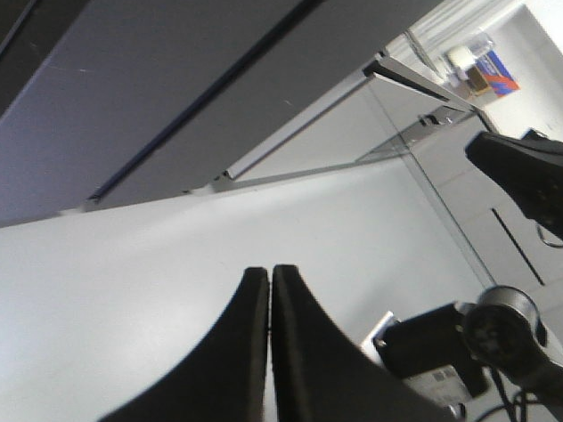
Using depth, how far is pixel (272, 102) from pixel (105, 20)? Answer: ~25 inches
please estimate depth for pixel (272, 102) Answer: ~46 inches
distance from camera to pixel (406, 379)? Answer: ~19 inches
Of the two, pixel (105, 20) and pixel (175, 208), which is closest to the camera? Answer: Pixel (105, 20)
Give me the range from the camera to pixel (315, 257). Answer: ~80 inches
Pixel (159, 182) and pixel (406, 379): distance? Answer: ~39 inches
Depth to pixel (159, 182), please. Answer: ~51 inches
